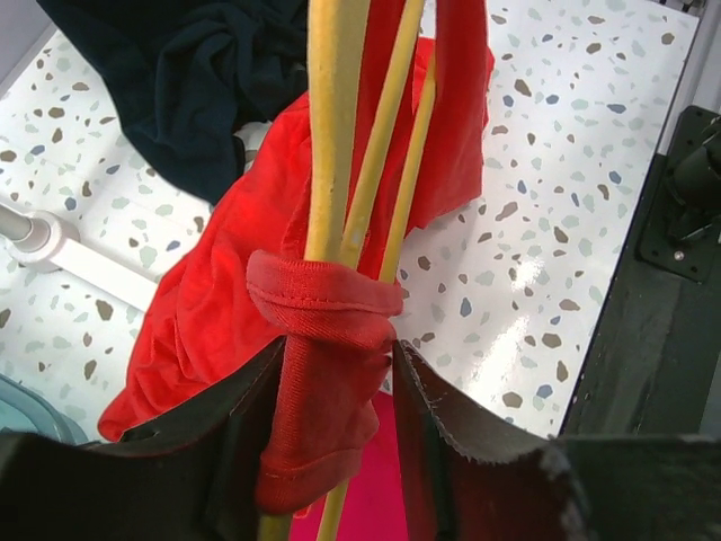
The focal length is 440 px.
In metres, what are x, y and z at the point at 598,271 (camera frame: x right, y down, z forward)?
(0.237, -0.003, 0.448)

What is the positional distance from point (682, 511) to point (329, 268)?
0.081 meters

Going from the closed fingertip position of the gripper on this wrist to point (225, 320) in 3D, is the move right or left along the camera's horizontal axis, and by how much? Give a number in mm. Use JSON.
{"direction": "left", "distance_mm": 117}

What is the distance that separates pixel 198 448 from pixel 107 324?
442 mm

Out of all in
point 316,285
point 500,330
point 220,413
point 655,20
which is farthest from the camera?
point 655,20

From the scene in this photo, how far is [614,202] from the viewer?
1.537 feet

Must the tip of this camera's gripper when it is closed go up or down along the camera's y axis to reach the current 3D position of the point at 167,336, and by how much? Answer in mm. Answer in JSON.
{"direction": "down", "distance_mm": 31}

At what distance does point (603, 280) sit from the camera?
17.53 inches

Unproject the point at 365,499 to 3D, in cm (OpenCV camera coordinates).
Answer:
(-0.2, 19.7, 38.0)

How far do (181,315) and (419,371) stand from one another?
0.313 m

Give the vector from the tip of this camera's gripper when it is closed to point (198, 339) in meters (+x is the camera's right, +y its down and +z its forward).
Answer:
(-0.139, 0.033, 0.234)

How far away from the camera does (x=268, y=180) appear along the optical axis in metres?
0.425

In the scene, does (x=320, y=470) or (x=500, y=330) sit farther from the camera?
(x=500, y=330)

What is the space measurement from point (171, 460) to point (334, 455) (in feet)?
0.259

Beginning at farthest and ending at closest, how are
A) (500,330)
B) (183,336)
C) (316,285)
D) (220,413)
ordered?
(500,330) → (183,336) → (316,285) → (220,413)

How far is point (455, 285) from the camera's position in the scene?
0.445m

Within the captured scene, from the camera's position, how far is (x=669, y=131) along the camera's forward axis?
0.491 meters

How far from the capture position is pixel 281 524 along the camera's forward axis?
0.353 feet

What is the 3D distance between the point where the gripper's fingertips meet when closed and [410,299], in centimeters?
29.7

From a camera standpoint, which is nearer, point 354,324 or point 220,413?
point 220,413

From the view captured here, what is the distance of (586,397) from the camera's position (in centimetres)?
41.3

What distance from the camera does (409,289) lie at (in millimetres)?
444

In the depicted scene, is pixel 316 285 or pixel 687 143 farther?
pixel 687 143

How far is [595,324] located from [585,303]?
0.022 m

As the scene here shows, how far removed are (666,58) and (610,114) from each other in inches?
4.36

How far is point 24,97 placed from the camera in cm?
50.6

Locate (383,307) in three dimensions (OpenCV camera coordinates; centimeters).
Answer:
(0.5, 1.0, 12.9)
